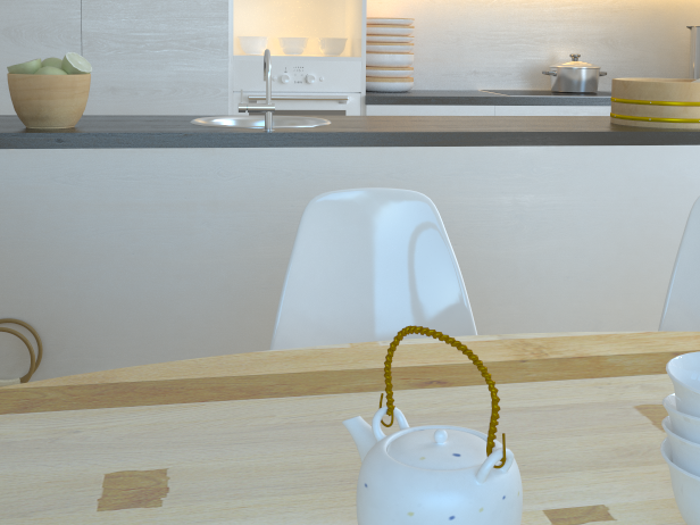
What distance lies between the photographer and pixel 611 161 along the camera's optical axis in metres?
2.78

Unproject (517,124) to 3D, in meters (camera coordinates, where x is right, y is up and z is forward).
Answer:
(0.50, 0.41, 2.97)

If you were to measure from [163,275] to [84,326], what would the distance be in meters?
0.23

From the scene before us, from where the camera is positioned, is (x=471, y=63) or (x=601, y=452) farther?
(x=471, y=63)

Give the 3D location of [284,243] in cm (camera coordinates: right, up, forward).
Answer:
(-17, 5, 269)

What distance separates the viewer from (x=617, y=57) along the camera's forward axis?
5.17m

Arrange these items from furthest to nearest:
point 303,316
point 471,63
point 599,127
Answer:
point 471,63, point 599,127, point 303,316

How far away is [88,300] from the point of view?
2.65 meters

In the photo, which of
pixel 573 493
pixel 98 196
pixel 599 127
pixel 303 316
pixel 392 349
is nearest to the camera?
pixel 392 349

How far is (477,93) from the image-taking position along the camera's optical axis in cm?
477

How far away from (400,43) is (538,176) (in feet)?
7.04

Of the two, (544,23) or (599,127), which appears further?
(544,23)

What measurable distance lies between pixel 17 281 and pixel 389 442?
6.24 feet

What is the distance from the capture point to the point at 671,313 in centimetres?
204

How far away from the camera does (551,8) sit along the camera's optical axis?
5.06 meters

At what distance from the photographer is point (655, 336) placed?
1.60 metres

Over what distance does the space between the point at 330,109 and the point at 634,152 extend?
6.33ft

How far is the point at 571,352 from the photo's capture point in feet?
5.01

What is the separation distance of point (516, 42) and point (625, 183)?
2.46 m

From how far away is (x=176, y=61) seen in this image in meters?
4.29

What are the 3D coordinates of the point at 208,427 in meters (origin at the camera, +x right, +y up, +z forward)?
(-0.17, -0.19, 1.25)

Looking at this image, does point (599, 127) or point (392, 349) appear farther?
point (599, 127)

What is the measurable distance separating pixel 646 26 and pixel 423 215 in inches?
144
